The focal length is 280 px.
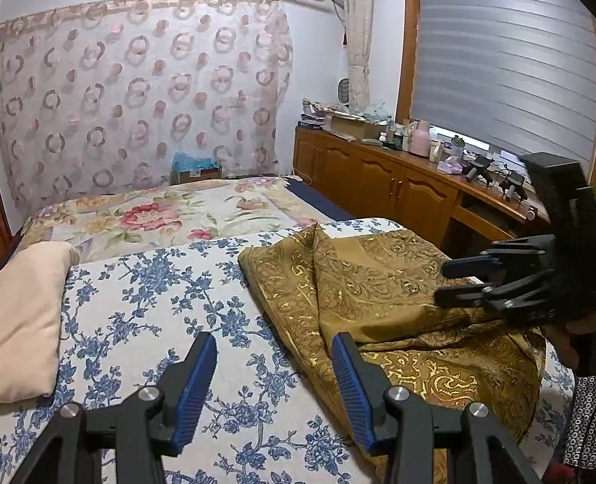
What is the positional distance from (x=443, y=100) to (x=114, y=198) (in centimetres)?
207.6

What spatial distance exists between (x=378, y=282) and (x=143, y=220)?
1.00 meters

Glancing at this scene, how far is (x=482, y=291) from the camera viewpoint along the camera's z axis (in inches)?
7.29

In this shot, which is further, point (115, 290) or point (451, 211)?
point (451, 211)

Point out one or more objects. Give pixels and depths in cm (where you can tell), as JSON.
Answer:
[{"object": "rose-printed cover", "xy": [168, 214], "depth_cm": 107.8}, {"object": "window blind", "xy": [502, 58]}, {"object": "wooden cabinets", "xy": [375, 186], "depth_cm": 168.3}]

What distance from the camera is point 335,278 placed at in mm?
291

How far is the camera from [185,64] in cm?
158.4

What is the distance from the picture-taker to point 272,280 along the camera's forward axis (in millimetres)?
295

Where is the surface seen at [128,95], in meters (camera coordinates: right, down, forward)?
(-1.106, -1.028, 1.465)

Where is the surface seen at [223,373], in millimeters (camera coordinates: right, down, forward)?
(-61, 108, 209)

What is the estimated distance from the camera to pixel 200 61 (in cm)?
162.3

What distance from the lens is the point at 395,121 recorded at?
1.89 meters

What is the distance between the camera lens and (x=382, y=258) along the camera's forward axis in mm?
399

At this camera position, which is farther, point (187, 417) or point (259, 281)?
point (259, 281)

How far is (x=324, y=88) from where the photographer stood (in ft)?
7.37

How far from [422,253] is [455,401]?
265 mm

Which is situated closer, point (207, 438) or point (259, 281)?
point (207, 438)

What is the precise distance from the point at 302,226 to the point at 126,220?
28.39 inches
